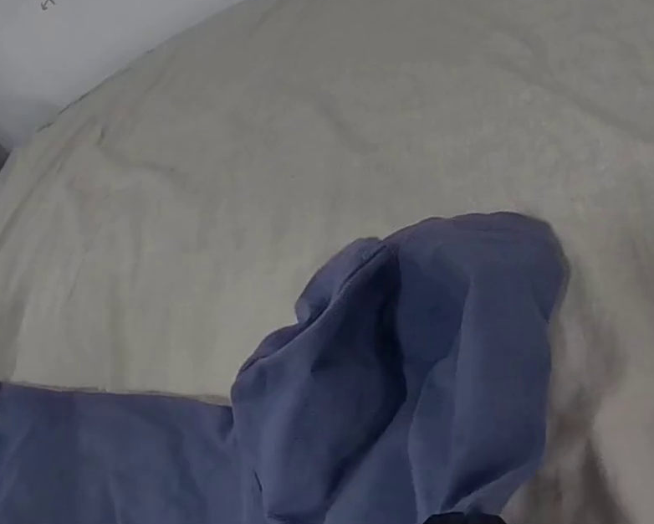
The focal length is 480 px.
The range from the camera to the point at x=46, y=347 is 39 cm.
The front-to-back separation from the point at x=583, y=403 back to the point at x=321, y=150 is 18 cm.
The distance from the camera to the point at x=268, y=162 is 35 cm.
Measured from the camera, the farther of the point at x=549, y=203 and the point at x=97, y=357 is the point at x=97, y=357.
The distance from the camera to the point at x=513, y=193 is 22 cm.
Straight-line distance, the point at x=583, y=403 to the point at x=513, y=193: 11 cm.
